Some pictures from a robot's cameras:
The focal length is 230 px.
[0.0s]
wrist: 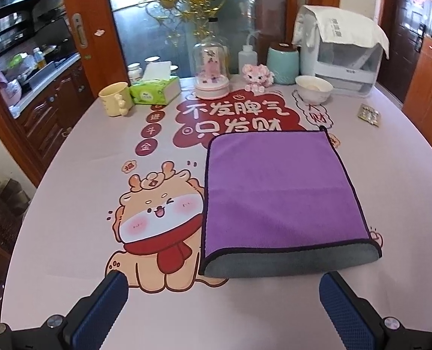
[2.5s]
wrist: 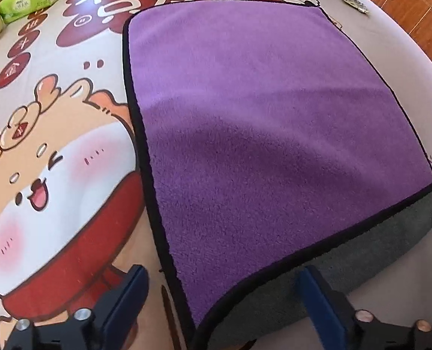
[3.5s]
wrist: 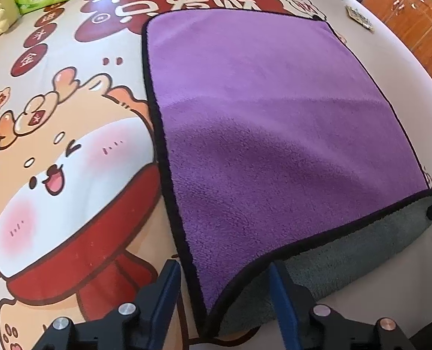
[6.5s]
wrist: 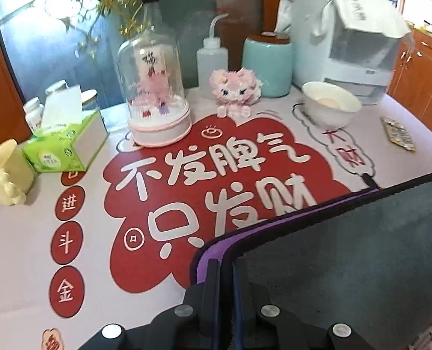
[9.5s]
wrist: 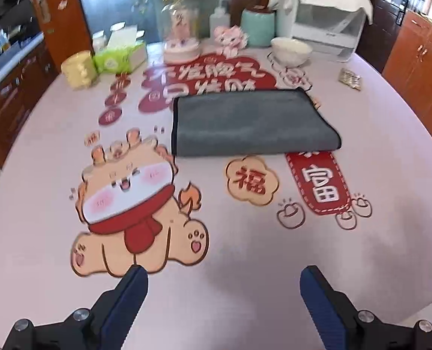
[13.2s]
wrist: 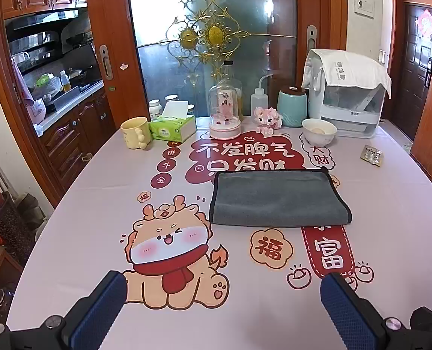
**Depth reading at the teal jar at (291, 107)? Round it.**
~76 cm

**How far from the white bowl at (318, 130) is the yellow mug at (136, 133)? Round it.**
~59 cm

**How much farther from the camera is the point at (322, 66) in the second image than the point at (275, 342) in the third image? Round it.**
9 cm

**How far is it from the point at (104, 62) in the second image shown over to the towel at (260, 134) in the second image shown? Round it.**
~16 cm

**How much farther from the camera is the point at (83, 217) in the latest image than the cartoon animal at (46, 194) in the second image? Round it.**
38 cm

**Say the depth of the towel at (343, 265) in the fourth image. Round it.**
~15 cm

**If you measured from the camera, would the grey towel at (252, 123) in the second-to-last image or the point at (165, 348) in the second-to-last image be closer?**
the point at (165, 348) in the second-to-last image

